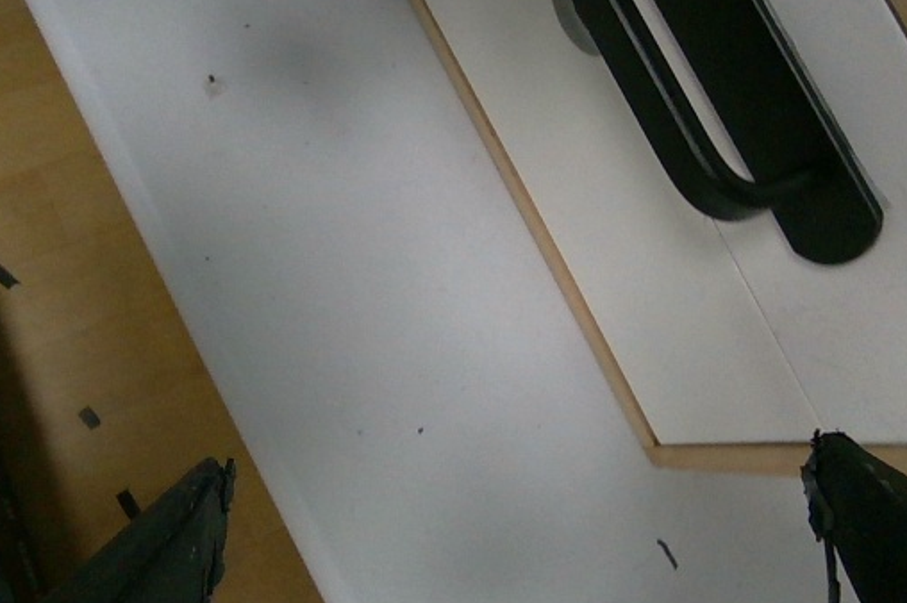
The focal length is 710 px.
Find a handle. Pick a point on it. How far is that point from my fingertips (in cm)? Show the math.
Where the fingertips would meet: at (488, 462), depth ≈ 10.0 cm
Handle: at (791, 143), depth ≈ 17.5 cm
Forward = object depth - fingertip depth = 17.5 - 10.0 = 7.5 cm
Right of the fingertips ≈ 8.1 cm
Down from the fingertips ≈ -6.2 cm
Total distance = √(forward² + right² + down²) = √(7.5² + 8.1² + (-6.2)²) = 12.7 cm
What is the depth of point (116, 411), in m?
0.953
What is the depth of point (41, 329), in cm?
95.2
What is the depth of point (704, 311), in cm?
24.6
